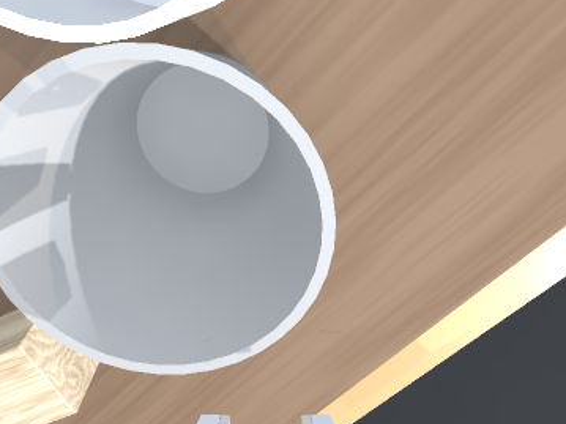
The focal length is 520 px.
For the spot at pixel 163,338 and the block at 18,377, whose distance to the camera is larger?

The block at 18,377

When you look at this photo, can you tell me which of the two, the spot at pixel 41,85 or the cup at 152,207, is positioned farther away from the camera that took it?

The cup at 152,207

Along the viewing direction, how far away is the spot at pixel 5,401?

20.8cm

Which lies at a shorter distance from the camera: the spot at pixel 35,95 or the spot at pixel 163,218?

The spot at pixel 35,95

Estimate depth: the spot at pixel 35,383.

20.5cm

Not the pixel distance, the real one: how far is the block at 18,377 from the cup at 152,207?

9.0cm

